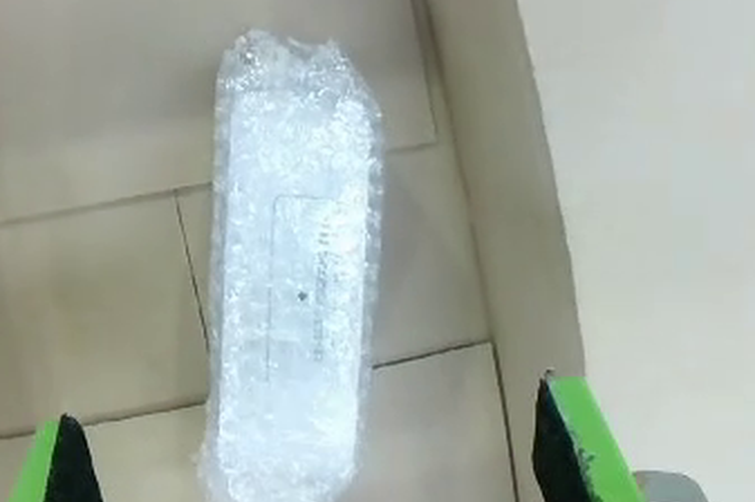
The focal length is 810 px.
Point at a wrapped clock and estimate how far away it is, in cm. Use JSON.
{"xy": [296, 283], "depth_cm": 26.6}
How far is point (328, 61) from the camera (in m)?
0.26
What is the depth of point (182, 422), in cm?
34.5
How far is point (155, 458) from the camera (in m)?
0.35
